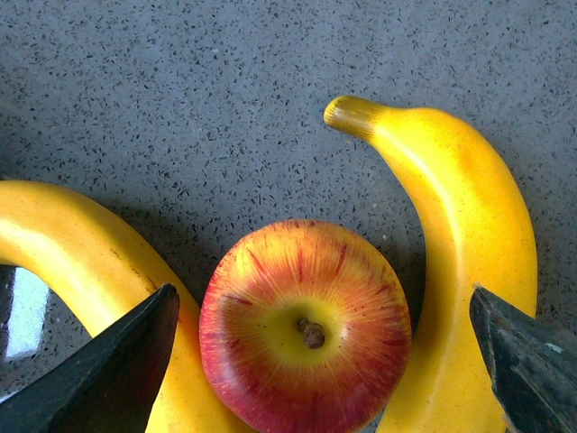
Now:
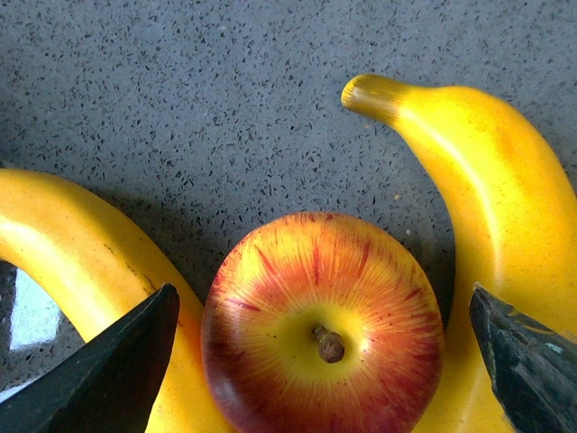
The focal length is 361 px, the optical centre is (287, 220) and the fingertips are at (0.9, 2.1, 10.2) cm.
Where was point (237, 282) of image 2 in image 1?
[232, 280]
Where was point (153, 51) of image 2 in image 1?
[151, 71]
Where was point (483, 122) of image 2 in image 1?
[447, 140]
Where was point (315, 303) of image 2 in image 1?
[299, 297]
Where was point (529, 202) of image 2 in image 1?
[485, 210]
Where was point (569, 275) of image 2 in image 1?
[519, 273]
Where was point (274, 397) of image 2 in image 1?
[264, 378]
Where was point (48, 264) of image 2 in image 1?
[58, 268]
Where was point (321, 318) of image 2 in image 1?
[305, 311]
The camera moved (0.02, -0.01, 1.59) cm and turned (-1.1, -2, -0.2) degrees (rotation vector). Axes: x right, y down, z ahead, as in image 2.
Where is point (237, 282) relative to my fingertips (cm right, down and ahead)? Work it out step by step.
Same point in image 1: (232, 280)
Lens distortion: small
Corrected for the turn = (232, 280) rotated by (1.1, 2, 0.2) degrees = (245, 272)
Parallax in y = 272 - 282 = -10 px
Pixels from centre = 272 - 220 = 52 px
Depth = (focal length × move down - pixels from centre × move ahead) / parallax = (361 × (-0.01) - 52 × 1.59) / (-10) = (-3.61 - 82.68) / (-10) = -86.29 / (-10) = 8.6 cm
Right of the camera = (x - centre x) × depth / focal length = (237 - 287) × 8.6 / 361 = -1.2 cm
Down from the camera = (y - centre y) × depth / focal length = (282 - 220) × 8.6 / 361 = 1.5 cm
Offset = (right, down, depth) - fingertips = (-1.2, 1.5, 8.6) - (0.9, 2.1, 10.2) = (-2.1, -0.6, -1.6) cm
Would closing now pinch that exact spot? maybe
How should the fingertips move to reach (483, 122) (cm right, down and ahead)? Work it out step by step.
Same point in image 1: (447, 140)
Lens distortion: small
Corrected for the turn = (447, 140) rotated by (1.1, 2, 0.2) degrees = (463, 132)
Parallax in x = 463 - 483 = -20 px
Pixels from centre = 463 - 287 = 176 px
Depth = (focal length × move right - pixels from centre × move ahead) / parallax = (361 × 0.02 - 176 × 1.59) / (-20) = (7.22 - 279.84) / (-20) = -272.62 / (-20) = 13.6 cm
Right of the camera = (x - centre x) × depth / focal length = (483 - 287) × 13.6 / 361 = 7.4 cm
Down from the camera = (y - centre y) × depth / focal length = (122 - 220) × 13.6 / 361 = -3.7 cm
Offset = (right, down, depth) - fingertips = (7.4, -3.7, 13.6) - (0.9, 2.1, 10.2) = (6.5, -5.8, 3.4) cm
Would closing now pinch that exact spot? no
